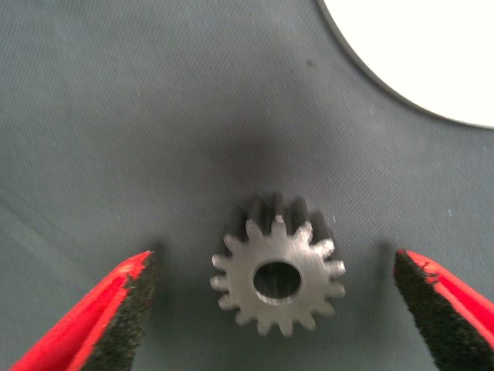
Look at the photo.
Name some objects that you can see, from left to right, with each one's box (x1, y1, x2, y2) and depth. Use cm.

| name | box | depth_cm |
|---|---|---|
| metal gear | [211, 194, 345, 337] | 10.1 |
| white round plate | [319, 0, 494, 128] | 8.4 |

